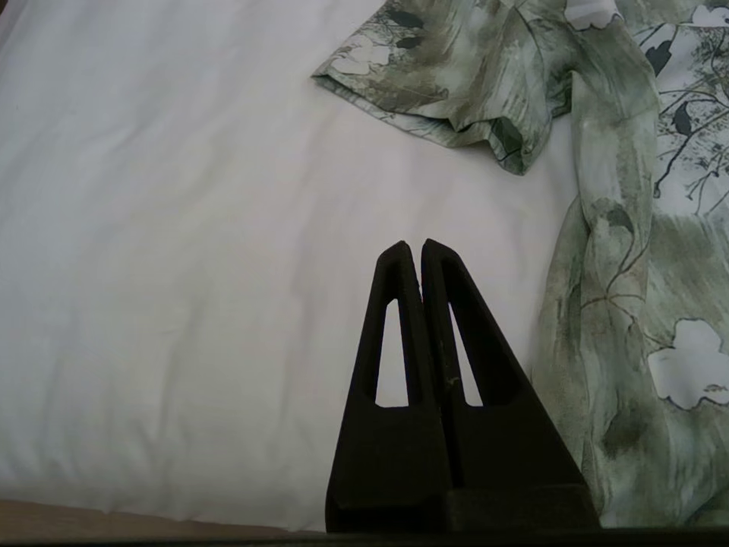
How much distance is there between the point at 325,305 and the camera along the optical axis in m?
0.265

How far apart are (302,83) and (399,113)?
0.074 metres

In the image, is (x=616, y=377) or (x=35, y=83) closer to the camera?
(x=616, y=377)

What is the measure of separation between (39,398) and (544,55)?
35.2 cm

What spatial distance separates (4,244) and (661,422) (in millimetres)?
370

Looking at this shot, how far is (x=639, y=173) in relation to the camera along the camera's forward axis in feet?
0.804

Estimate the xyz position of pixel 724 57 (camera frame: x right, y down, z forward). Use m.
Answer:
(0.236, -0.142, 0.323)

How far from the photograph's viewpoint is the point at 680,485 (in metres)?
0.208

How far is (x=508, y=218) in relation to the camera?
285 mm

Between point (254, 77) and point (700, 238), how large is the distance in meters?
0.302

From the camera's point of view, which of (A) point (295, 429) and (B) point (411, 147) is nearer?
(A) point (295, 429)

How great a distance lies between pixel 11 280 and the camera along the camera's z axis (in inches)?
11.48

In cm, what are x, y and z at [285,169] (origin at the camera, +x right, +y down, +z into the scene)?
(-4.9, -6.4, 31.1)

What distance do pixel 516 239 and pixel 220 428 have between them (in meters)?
0.189

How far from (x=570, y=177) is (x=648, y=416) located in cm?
14.4

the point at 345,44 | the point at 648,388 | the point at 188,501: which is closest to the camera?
the point at 648,388

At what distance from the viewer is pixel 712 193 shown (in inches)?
11.04

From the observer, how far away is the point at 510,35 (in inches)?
11.99

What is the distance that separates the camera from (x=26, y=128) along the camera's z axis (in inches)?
13.86

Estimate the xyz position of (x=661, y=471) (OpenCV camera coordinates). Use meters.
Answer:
(0.128, 0.086, 0.210)

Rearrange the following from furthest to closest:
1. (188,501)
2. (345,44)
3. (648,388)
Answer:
(345,44) > (188,501) > (648,388)

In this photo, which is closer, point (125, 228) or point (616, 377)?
point (616, 377)

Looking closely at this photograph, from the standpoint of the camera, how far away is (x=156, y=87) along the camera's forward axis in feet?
1.177
